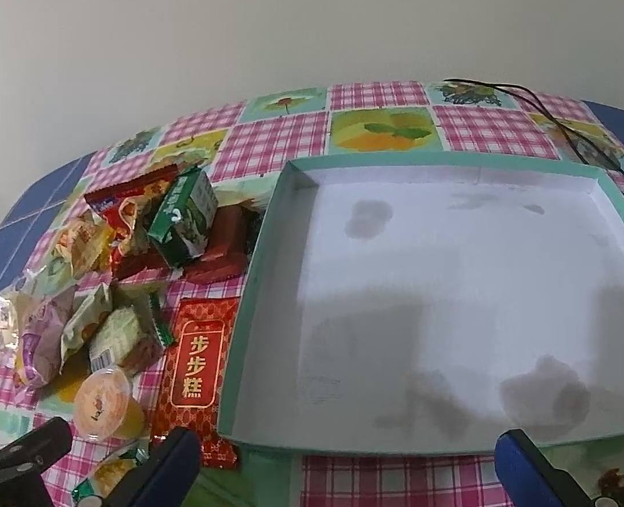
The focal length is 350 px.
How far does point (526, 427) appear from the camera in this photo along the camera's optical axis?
0.145m

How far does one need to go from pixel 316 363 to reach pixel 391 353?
0.044 m

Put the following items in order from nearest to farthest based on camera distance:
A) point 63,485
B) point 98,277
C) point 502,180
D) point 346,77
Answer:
point 63,485 → point 502,180 → point 98,277 → point 346,77

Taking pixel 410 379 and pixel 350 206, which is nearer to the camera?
pixel 410 379

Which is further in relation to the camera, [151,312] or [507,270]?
[151,312]

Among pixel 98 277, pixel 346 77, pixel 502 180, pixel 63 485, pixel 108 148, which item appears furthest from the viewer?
pixel 108 148

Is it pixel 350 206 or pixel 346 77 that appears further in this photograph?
pixel 346 77

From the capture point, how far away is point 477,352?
7.13 inches

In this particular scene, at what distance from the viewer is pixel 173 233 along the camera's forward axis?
0.738 ft

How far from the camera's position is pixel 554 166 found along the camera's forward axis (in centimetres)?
25.7

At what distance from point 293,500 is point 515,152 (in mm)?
356

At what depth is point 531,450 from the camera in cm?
7.3

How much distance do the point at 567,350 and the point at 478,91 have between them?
382 mm

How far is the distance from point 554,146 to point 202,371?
1.307ft

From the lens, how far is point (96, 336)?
227 millimetres

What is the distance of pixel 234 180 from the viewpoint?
0.351m

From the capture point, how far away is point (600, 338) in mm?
165

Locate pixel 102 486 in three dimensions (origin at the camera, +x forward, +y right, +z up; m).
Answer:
(0.139, -0.122, -0.119)

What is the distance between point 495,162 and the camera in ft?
0.891

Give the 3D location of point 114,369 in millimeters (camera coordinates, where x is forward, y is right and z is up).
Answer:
(182, -122, -63)

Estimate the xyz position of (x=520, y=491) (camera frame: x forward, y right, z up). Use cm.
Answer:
(6.8, 5.8, -6.3)

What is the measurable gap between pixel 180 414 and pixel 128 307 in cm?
9.7

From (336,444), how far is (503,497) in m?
0.093
